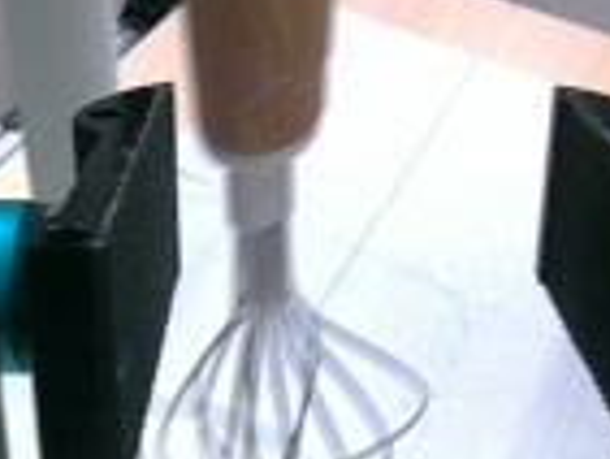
the surface at (157, 67) → the surface at (417, 58) length: 7 inches.
dist the surface at (227, 261) to the surface at (525, 19): 13 inches.
Distance (the surface at (222, 266), the surface at (387, 93)): 7 inches.
depth of the surface at (309, 292): 20 inches.
larger camera distance the surface at (387, 93) or the surface at (227, 261): The surface at (387, 93).
the surface at (525, 19)/the surface at (222, 266) farther from lens: The surface at (525, 19).
measured depth of the surface at (157, 67): 25 inches.
the surface at (417, 58) distance to camera: 25 inches.
